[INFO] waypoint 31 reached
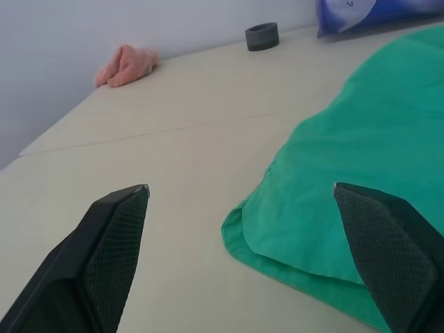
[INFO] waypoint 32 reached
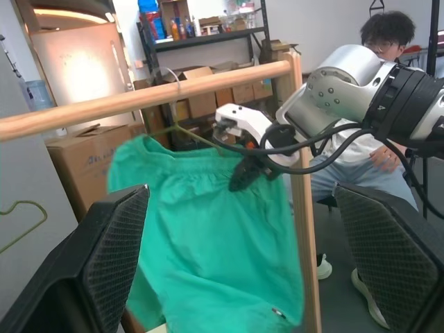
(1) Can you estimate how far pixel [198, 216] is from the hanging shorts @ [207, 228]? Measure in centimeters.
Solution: 2.2 centimetres
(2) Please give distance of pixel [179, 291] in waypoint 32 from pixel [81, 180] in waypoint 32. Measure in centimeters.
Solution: 69.3 centimetres
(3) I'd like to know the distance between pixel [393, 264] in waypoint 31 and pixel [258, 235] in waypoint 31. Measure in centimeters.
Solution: 9.8 centimetres
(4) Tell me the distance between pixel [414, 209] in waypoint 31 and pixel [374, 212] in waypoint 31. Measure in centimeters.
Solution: 0.9 centimetres
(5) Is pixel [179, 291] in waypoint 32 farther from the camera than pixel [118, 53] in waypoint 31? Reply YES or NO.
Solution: NO
